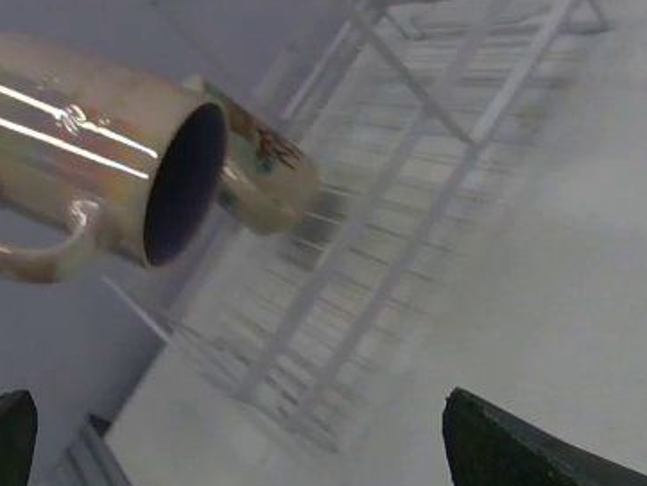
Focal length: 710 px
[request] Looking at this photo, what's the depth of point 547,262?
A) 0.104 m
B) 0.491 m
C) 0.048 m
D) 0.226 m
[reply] B
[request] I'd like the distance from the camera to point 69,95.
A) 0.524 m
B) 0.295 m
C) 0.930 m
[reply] B
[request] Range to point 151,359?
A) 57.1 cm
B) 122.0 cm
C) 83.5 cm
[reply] C
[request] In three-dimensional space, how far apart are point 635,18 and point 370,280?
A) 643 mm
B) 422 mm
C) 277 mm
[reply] C
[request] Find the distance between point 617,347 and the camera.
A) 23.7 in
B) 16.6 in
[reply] B
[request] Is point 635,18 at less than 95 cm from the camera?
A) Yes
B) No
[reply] A
